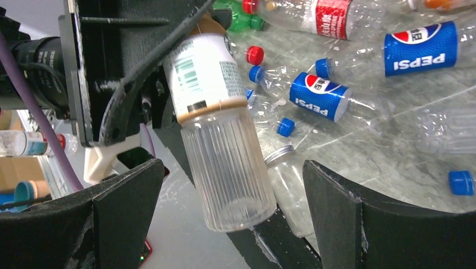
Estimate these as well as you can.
The Pepsi bottle at (436,46) — how far ahead of the fingertips along the approach axis?
Answer: 7.5 inches
I need to center on the Pepsi bottle at (436,46). Shift left or right?
Answer: right
Tell me how much farther the gripper must advance to line up with the green bottle at (247,22).
Answer: 14.6 inches
Test item: indicate whether the green bottle at (247,22) is located left or right of the gripper.
Answer: right
